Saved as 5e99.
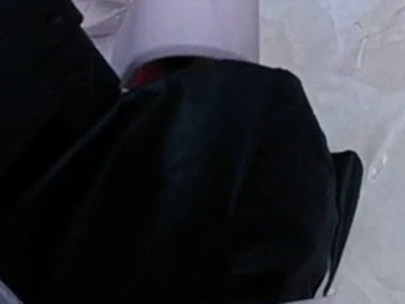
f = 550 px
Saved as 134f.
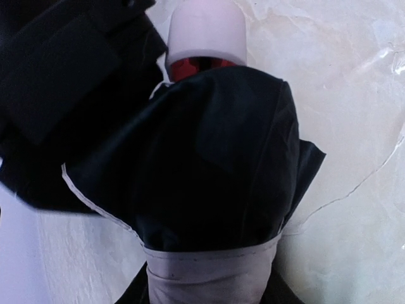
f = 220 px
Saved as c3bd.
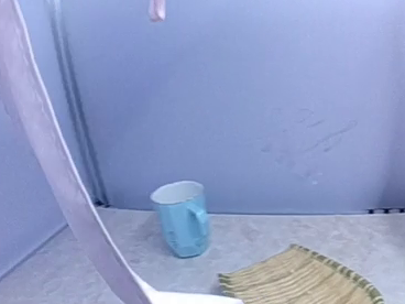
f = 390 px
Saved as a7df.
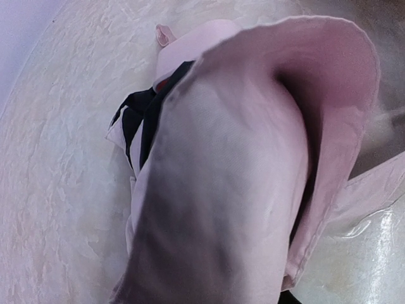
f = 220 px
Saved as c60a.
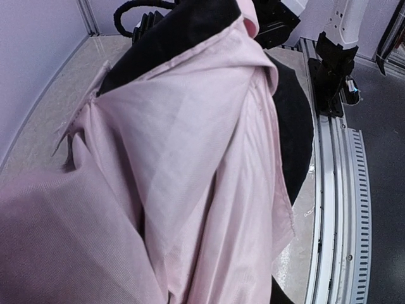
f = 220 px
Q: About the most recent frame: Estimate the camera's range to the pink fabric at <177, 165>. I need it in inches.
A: About 2.2 inches.
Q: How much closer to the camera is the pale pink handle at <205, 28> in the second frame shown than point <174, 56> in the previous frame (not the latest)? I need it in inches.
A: 3.6 inches.
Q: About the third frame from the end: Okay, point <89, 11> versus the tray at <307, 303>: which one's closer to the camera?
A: The tray at <307, 303>.
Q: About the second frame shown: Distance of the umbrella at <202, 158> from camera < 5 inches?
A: Yes.
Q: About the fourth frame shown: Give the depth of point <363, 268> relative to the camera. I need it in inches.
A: About 3.2 inches.
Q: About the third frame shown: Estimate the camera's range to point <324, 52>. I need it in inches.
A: About 25.9 inches.
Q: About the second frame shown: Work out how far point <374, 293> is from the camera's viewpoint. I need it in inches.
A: About 2.4 inches.
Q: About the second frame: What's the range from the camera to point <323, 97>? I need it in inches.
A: About 3.3 inches.
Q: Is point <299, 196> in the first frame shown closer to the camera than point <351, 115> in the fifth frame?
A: Yes.
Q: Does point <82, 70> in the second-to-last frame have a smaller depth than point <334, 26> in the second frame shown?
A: No.
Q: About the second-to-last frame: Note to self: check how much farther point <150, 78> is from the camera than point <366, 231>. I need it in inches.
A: About 3.0 inches.
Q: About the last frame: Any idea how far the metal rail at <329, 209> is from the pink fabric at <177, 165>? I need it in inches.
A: About 15.2 inches.
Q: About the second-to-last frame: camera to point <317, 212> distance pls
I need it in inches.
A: About 3.4 inches.
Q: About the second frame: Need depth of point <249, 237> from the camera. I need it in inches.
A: About 2.2 inches.
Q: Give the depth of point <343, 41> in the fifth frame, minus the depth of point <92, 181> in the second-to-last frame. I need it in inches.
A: 7.0 inches.
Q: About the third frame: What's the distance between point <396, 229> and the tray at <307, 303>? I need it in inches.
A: About 9.0 inches.
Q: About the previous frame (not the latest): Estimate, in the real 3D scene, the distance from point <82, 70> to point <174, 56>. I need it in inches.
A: About 4.9 inches.
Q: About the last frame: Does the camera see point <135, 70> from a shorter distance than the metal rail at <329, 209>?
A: Yes.
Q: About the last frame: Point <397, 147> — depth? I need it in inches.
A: About 15.7 inches.
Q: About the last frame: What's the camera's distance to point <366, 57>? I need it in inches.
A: About 22.3 inches.
